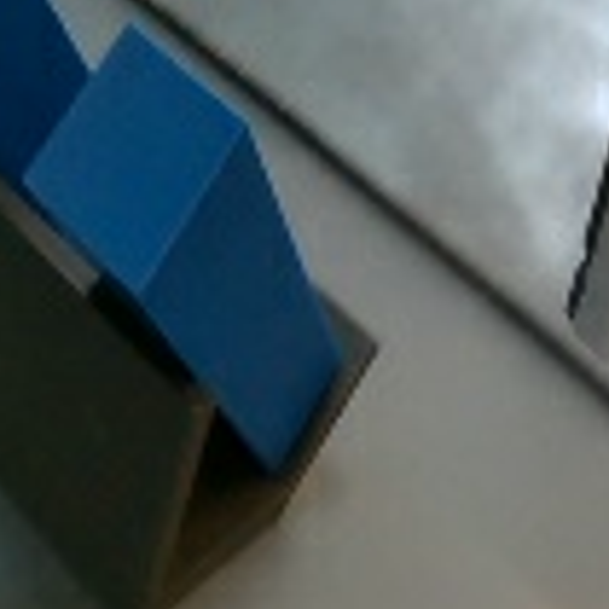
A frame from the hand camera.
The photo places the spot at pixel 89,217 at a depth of 6.3 inches.
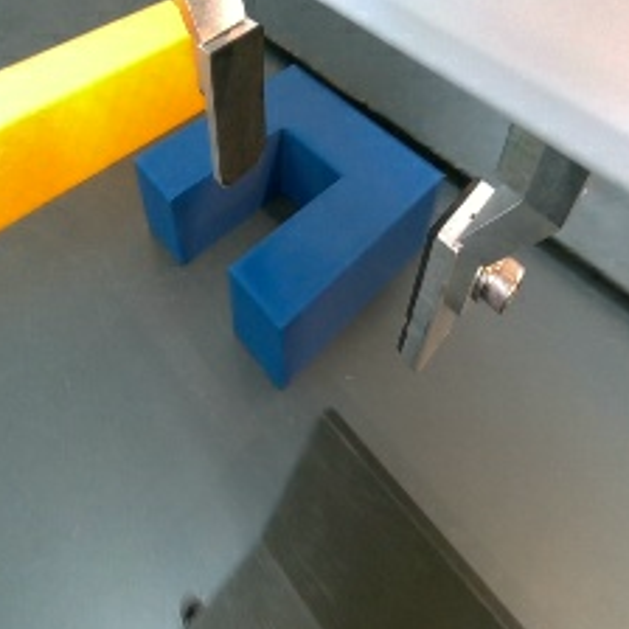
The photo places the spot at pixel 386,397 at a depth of 7.0 inches.
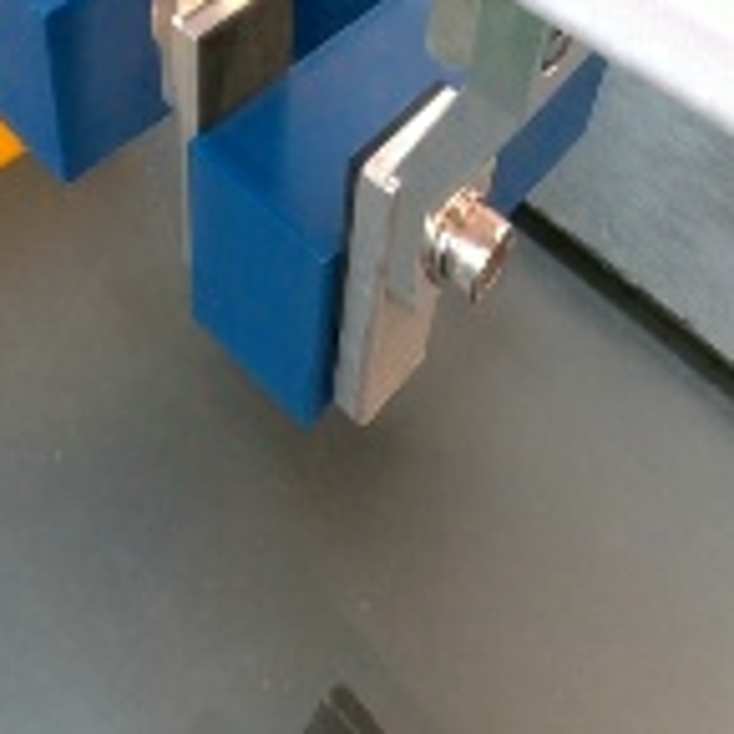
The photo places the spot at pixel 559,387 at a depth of 9.2 inches.
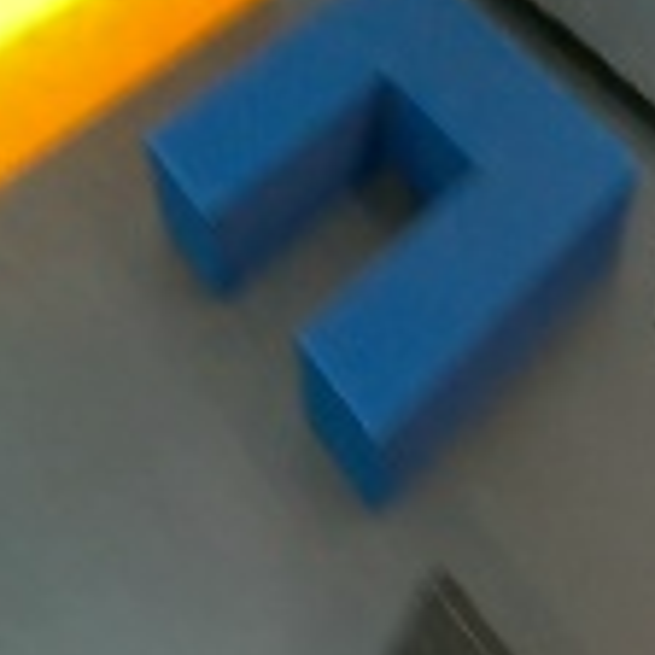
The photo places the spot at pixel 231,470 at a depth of 9.8 inches.
